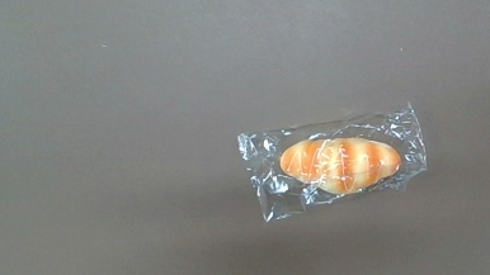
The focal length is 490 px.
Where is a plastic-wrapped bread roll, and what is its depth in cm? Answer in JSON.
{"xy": [344, 165], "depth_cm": 51.6}
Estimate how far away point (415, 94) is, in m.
0.552
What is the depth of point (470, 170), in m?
0.566
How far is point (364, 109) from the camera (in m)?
0.550
